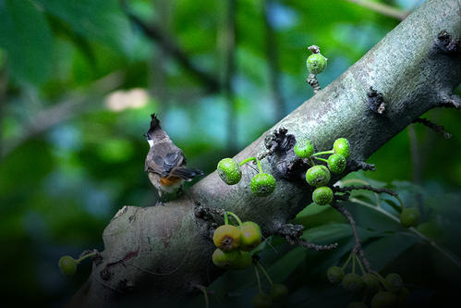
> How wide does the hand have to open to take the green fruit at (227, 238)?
~3.8 cm
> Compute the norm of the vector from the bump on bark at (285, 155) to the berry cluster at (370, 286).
~22.5 cm
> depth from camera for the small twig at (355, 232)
~96.5 cm
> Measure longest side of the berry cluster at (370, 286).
~11.5 cm
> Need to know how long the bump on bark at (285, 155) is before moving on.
~8.4 cm
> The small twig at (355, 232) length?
~10.9 cm
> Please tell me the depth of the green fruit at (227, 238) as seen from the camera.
~90.5 cm
